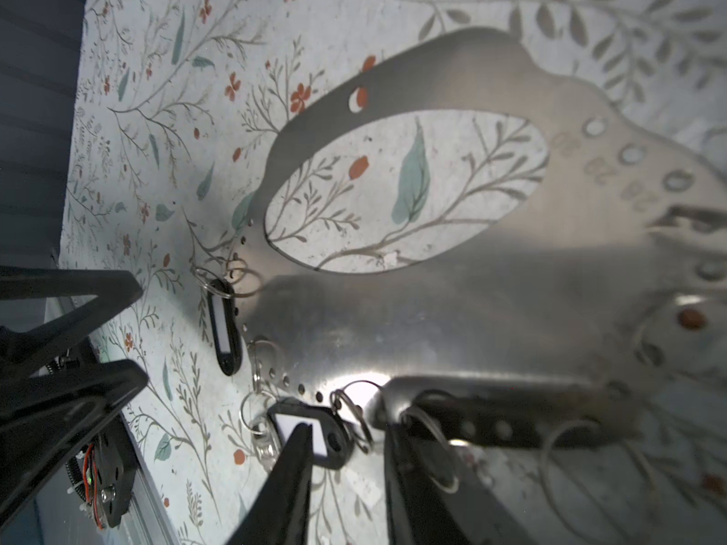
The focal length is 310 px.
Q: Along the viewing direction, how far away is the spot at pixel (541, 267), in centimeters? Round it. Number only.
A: 8
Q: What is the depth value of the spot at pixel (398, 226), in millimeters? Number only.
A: 104
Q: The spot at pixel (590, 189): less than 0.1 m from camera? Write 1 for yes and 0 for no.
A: 1
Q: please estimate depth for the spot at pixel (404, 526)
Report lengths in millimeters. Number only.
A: 76
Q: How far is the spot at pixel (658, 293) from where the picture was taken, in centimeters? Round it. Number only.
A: 7
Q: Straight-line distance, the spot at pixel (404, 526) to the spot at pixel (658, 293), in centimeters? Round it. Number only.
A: 8
